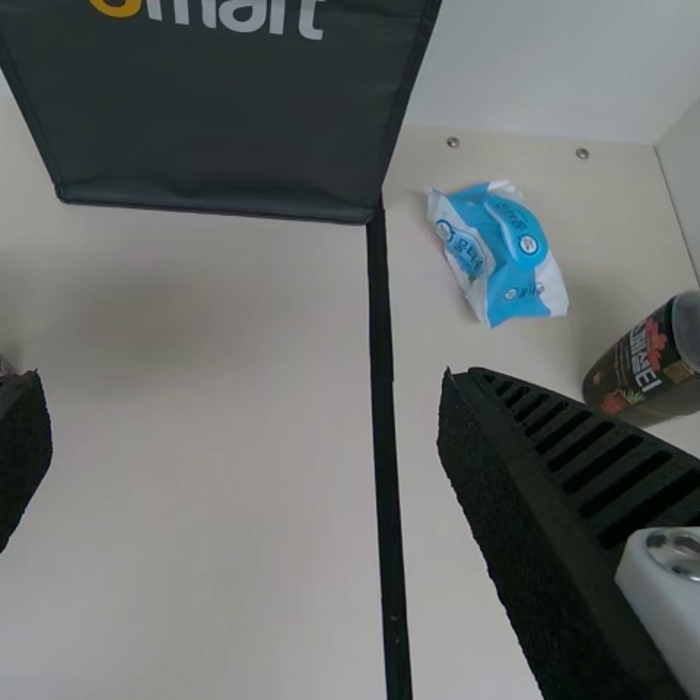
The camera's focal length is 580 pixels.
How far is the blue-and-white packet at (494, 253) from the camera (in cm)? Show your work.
Physical size: about 8.1 cm
Endpoints: (454, 271), (543, 232)
Apparent size = sqrt((543 - 454)^2 + (271 - 232)^2) = 97 px
Distance = focal length * physical size / apparent size = 580 * 8.1 / 97 = 48.4 cm
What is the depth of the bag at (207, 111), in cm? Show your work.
Physical size: about 29.2 cm
Endpoints: (22, 111), (403, 111)
Apparent size = 403 - 22 = 381 px
Distance = focal length * physical size / apparent size = 580 * 29.2 / 381 = 44.5 cm
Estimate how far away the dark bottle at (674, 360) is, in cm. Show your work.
Physical size: about 7.6 cm
Endpoints: (655, 310), (695, 411)
Apparent size = sqrt((695 - 655)^2 + (411 - 310)^2) = 109 px
Distance = focal length * physical size / apparent size = 580 * 7.6 / 109 = 40.4 cm
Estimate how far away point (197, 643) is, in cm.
38.1
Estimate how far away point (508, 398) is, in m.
0.10
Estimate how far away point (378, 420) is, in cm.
45.7
